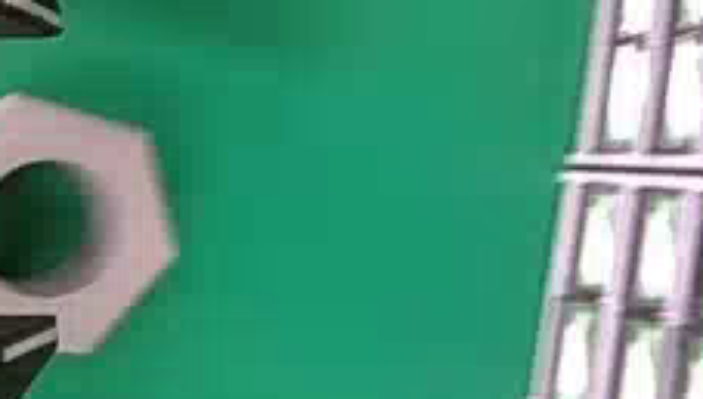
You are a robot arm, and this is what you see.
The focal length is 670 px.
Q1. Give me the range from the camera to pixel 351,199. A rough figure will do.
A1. about 37 cm

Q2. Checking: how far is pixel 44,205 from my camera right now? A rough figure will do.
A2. about 28 cm

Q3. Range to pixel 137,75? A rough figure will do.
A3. about 30 cm

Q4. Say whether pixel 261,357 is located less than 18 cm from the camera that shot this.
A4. no

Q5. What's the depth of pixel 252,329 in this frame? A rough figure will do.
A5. about 34 cm

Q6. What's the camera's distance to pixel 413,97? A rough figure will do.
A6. about 39 cm

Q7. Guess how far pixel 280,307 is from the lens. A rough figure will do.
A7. about 35 cm

